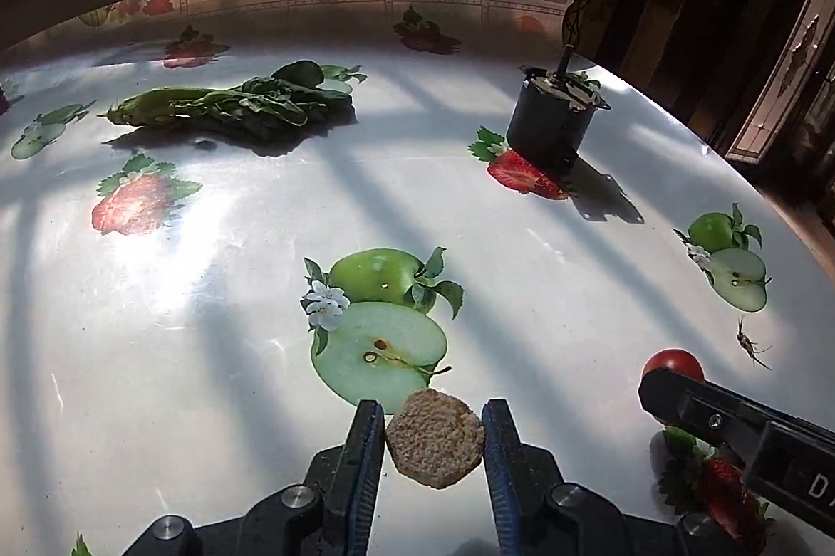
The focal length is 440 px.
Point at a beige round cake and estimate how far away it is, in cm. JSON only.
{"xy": [436, 436], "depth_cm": 11.0}
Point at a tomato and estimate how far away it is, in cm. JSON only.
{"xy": [674, 359], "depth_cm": 16.3}
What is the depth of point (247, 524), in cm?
6.8
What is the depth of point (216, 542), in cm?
6.8
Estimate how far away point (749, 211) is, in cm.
28.4
